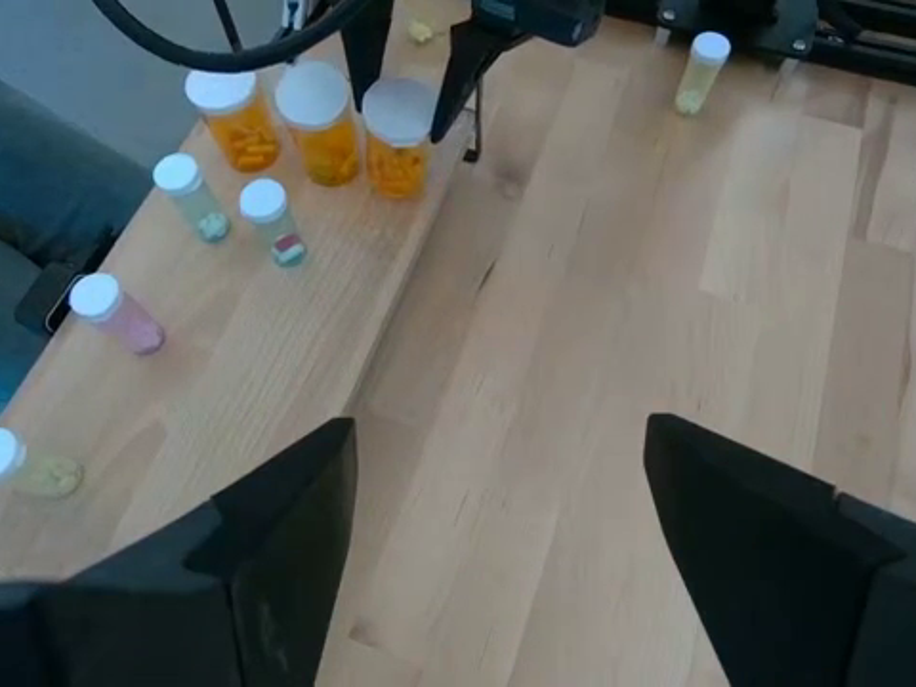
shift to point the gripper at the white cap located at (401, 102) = left 0.043 m / up 0.058 m
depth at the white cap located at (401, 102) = 0.362 m
